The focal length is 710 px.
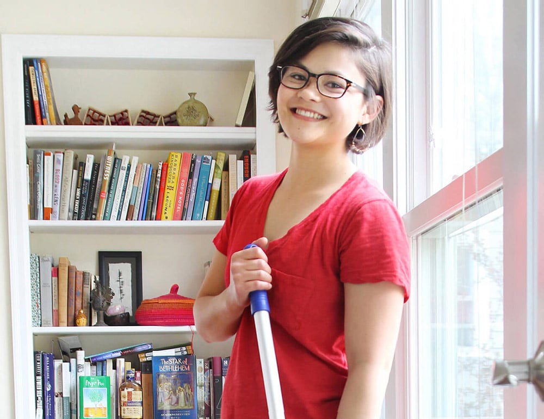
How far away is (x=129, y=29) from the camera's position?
3080 millimetres

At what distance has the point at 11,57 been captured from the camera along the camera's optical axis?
9.67ft

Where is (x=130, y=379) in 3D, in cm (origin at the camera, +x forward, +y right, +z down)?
(292, -58, 69)

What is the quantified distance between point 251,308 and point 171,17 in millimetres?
2333

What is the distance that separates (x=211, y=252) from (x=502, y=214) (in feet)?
7.31

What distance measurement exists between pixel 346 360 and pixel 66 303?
7.08 feet

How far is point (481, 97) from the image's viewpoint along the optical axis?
1.19 meters

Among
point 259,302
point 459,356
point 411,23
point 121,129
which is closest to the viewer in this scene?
point 259,302

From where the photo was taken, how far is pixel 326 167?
1.12 meters

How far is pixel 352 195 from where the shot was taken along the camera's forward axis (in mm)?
1061

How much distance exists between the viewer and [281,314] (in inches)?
40.8

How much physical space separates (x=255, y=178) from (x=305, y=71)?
10.0 inches

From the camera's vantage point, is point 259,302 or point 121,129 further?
point 121,129

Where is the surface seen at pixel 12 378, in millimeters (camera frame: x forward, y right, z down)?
(2893, -1053, 685)

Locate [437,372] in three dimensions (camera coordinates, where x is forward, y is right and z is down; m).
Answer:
(1.48, 0.34, 0.34)

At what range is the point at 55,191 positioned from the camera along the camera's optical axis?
9.73 feet

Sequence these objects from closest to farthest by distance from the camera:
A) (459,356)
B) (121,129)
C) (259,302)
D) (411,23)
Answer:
(259,302) → (459,356) → (411,23) → (121,129)

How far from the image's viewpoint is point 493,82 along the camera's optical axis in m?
1.14

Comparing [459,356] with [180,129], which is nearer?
[459,356]

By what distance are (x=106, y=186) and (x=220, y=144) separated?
519mm

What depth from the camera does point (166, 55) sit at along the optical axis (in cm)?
301

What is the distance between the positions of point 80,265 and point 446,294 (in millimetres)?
2052

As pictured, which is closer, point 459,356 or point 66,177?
point 459,356
